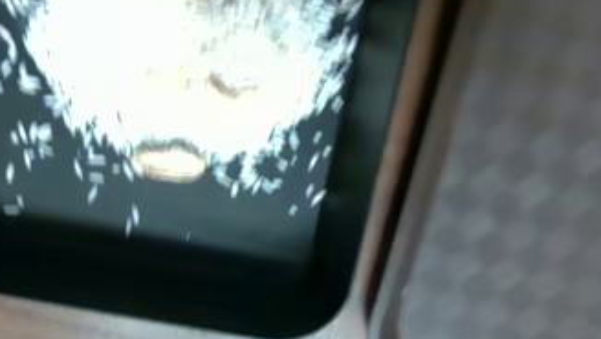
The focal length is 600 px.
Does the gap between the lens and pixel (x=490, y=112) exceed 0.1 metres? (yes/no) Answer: Yes
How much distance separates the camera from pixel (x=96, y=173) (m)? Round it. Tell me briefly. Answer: Looks like 0.23 metres.
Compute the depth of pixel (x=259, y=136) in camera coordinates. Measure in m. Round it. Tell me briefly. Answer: Somewhere near 0.23 metres.
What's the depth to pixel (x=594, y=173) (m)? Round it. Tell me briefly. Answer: Its depth is about 0.24 metres.
